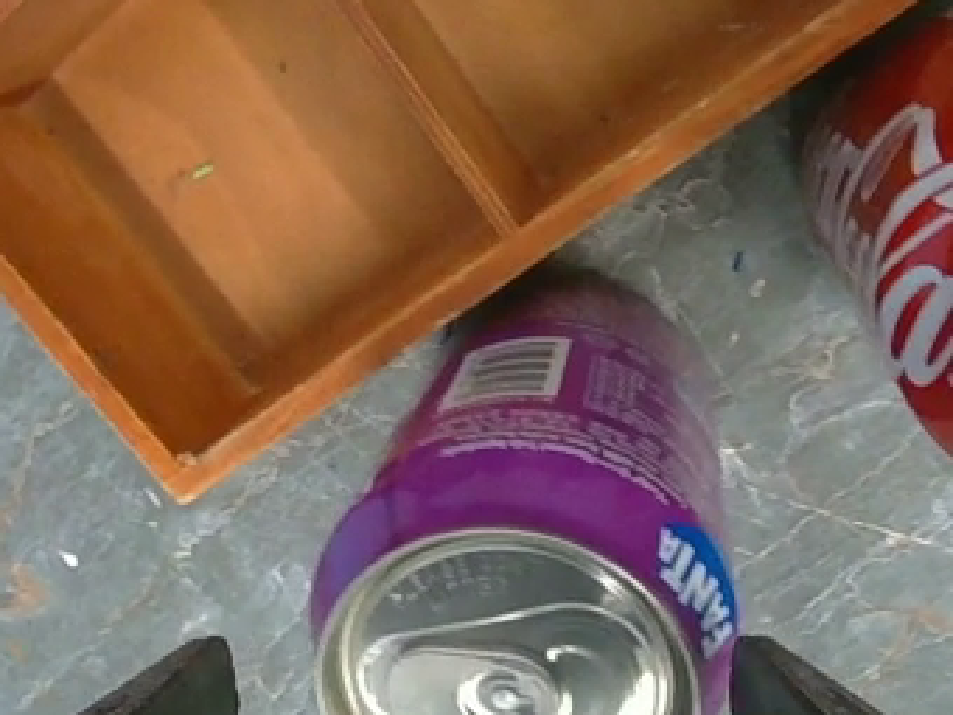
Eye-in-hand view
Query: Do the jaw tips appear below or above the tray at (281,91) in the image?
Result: The jaw tips appear below the tray at (281,91) in the image.
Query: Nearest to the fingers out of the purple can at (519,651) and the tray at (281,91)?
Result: It's the purple can.
